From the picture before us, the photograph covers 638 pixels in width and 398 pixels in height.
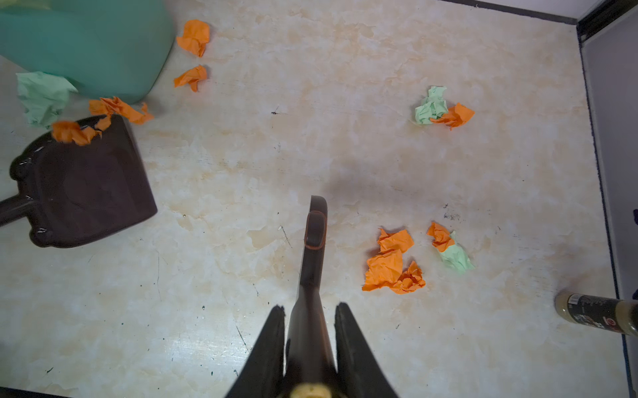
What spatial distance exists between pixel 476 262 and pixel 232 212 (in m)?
0.378

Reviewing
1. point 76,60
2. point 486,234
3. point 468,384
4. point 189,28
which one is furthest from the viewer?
point 189,28

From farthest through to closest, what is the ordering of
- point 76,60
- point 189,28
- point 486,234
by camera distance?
point 189,28, point 486,234, point 76,60

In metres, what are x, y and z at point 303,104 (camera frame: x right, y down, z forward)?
(-0.010, -0.135, 0.383)

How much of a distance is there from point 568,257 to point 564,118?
0.762 ft

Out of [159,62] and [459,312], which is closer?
[459,312]

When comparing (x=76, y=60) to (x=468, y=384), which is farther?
(x=468, y=384)

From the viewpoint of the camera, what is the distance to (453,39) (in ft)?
1.410

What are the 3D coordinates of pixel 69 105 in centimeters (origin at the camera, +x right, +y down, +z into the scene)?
(-39.0, -12.7, 36.3)

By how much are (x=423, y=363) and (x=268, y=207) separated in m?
0.299

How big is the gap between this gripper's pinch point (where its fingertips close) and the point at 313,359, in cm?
2.9

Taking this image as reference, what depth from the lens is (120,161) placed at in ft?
1.134

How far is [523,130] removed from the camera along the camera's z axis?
15.53 inches

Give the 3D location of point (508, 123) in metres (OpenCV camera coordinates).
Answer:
(0.352, -0.108, 0.396)

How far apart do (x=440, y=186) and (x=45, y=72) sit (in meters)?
0.582

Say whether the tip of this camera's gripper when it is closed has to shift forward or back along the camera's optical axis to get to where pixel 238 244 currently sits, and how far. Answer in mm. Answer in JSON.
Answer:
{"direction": "forward", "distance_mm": 235}

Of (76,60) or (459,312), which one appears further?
(459,312)

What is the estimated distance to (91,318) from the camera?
301 mm

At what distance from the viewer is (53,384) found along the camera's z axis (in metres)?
0.284

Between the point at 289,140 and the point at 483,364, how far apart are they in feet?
1.362

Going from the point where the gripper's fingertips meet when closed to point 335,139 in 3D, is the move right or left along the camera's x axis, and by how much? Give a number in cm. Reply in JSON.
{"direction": "right", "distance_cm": 4.4}

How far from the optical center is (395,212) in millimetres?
352

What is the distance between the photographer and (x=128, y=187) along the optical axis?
335 millimetres

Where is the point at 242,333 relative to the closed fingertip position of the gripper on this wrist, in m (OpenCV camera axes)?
(-0.091, 0.135, 0.212)

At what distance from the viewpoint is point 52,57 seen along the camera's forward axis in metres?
0.260

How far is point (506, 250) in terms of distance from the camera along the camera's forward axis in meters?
0.348

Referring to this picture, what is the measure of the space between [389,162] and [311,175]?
0.132 metres
